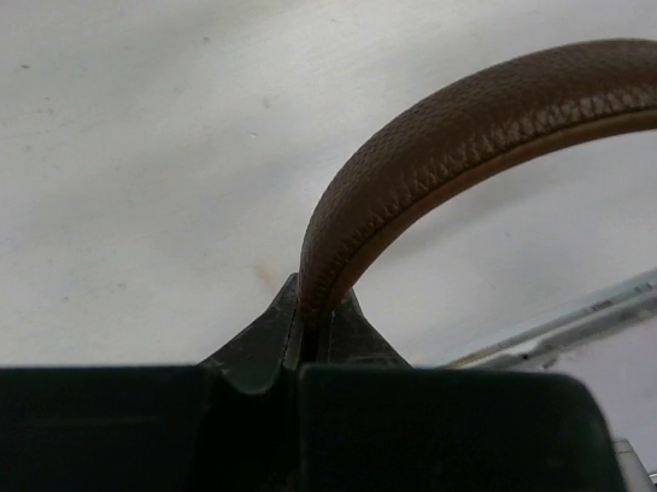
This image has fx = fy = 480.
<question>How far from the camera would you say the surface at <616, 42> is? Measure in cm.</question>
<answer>8.6 centimeters.</answer>
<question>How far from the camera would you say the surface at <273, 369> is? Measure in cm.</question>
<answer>7.8 centimeters.</answer>
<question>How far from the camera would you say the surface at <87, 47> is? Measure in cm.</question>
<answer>24.4 centimeters.</answer>
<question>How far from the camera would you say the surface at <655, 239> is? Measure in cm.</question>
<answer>31.4 centimeters.</answer>
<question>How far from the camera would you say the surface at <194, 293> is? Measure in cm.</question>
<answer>30.1 centimeters.</answer>
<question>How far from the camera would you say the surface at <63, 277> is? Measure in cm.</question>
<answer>29.0 centimeters.</answer>
